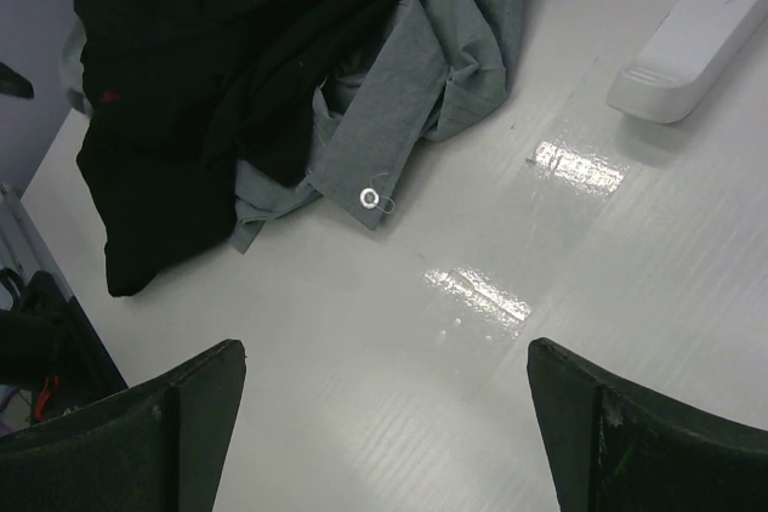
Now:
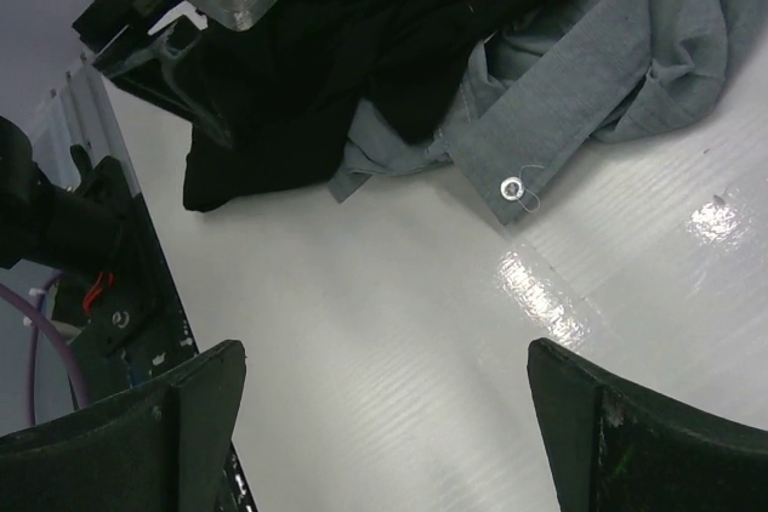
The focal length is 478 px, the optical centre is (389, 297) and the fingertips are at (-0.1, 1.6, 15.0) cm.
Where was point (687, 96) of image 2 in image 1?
[483, 88]
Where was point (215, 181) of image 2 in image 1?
[132, 262]
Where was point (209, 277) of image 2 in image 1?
[147, 351]
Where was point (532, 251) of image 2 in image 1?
[401, 246]
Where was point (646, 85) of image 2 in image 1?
[447, 88]
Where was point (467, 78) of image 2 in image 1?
[316, 120]
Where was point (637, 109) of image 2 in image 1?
[447, 108]
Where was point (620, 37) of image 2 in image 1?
[415, 56]
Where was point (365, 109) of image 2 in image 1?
[243, 168]
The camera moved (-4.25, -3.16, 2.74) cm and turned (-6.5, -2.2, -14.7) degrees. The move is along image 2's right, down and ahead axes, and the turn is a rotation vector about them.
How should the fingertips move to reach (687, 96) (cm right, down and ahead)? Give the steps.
Match in image 1: (483, 88)
Lens distortion: small
With the camera's turn undone = (483, 88) rotated by (6.5, 2.2, 14.7) degrees = (569, 54)
Disparity in x = 569 - 687 = -118 px
Pixels from centre = 569 - 389 = 180 px
Depth = (focal length * move right - pixels from centre * move ahead) / disparity = (478 * (-4.25) - 180 * 2.74) / (-118) = (-2031.5 - 493.2) / (-118) = -2524.7 / (-118) = 21.4 cm
Right of the camera: about 13.6 cm
Down from the camera: about -9.2 cm
From the fingertips = (right, down, depth) - fingertips = (13.6, -9.2, 21.4) - (-0.1, 1.6, 15.0) = (13.7, -10.8, 6.4) cm
Would the fingertips close on that exact spot? no
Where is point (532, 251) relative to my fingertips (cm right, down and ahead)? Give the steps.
Match in image 1: (401, 246)
Lens distortion: small
With the camera's turn undone = (401, 246) rotated by (6.5, 2.2, 14.7) degrees = (439, 198)
Disparity in x = 439 - 532 = -93 px
Pixels from centre = 439 - 389 = 50 px
Depth = (focal length * move right - pixels from centre * move ahead) / disparity = (478 * (-4.25) - 50 * 2.74) / (-93) = (-2031.5 - 137) / (-93) = -2168.5 / (-93) = 23.3 cm
Right of the camera = (x - centre x) * depth / focal length = (532 - 389) * 23.3 / 478 = 7.0 cm
Down from the camera = (y - centre y) * depth / focal length = (251 - 297) * 23.3 / 478 = -2.2 cm
From the fingertips = (right, down, depth) - fingertips = (7.0, -2.2, 23.3) - (-0.1, 1.6, 15.0) = (7.1, -3.8, 8.3) cm
Would the fingertips close on that exact spot? no
